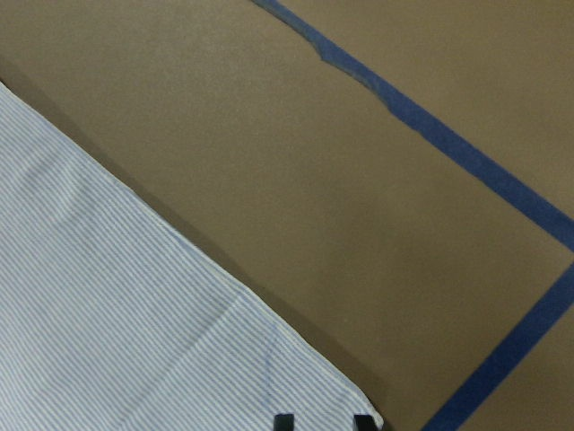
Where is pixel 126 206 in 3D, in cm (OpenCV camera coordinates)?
(-8.2, -0.4, 20.9)

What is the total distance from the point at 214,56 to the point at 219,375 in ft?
0.507

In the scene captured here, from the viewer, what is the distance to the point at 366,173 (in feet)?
0.615

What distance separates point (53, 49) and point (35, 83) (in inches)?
0.83

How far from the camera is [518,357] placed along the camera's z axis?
6.57 inches

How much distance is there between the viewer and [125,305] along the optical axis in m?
0.203

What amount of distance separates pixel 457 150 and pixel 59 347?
0.696ft

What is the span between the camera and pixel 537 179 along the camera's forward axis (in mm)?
172

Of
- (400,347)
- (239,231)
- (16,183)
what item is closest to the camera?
(400,347)

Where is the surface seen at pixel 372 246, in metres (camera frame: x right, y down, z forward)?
(0.037, 0.014, 0.183)

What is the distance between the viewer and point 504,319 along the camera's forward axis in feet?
0.556

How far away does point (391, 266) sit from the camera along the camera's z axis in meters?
0.181

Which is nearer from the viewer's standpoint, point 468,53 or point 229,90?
point 468,53

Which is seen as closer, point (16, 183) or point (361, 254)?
point (361, 254)

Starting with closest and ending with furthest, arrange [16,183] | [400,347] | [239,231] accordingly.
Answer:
[400,347], [239,231], [16,183]

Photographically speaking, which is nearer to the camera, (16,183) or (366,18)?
(366,18)

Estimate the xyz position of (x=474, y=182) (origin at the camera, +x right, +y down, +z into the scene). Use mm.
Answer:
(80, -13, 177)

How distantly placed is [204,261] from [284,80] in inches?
3.74

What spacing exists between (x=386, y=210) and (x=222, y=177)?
0.079m

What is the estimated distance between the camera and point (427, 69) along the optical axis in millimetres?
187

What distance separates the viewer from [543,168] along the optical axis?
0.566ft

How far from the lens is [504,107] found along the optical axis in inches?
7.01
